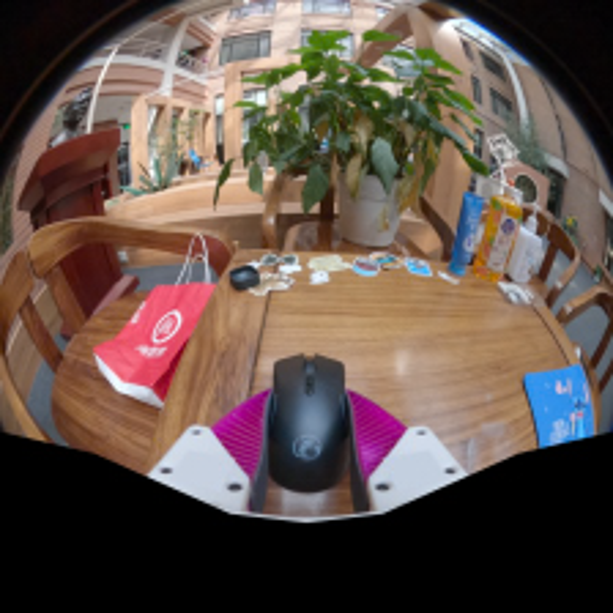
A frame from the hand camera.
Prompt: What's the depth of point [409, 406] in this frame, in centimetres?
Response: 19.2 cm

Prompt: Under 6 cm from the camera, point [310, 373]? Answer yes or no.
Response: no

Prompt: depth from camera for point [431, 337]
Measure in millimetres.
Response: 262 mm

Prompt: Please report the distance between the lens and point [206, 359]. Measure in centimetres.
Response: 22.9 cm

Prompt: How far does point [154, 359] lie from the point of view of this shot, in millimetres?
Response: 357 mm

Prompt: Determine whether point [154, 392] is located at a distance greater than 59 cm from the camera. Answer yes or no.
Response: no

